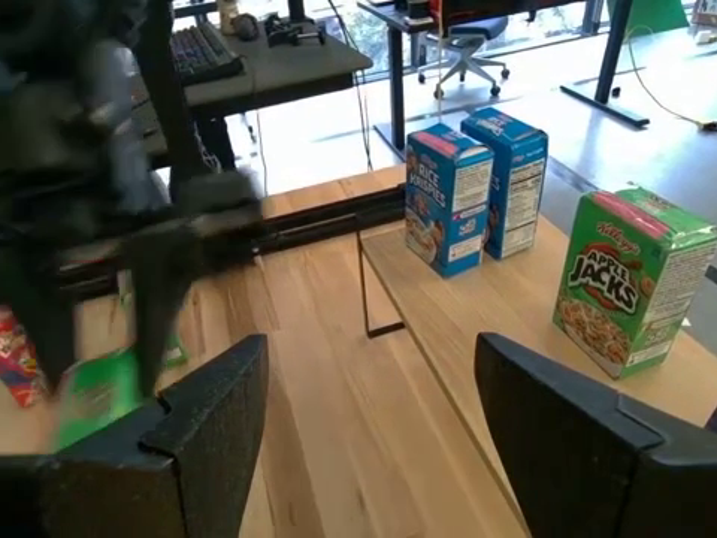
Is the green cereal box at (x=643, y=247) positioned on the left of my jaws?
(1) No
(2) Yes
Answer: 1
The green cereal box at (x=643, y=247) stays put; if you carried the blue box at (x=447, y=159) there, would you move it right or left across the image?
(1) left
(2) right
Answer: 2
If we drive the gripper forward 20 cm, do the fingertips stop short of the point where they'd be even with the blue box at (x=447, y=159)?
(1) No
(2) Yes
Answer: 2
What vertical direction in the picture is the green cereal box at (x=643, y=247) from the blue box at (x=447, y=159), up or down?
(1) up
(2) down
Answer: 2
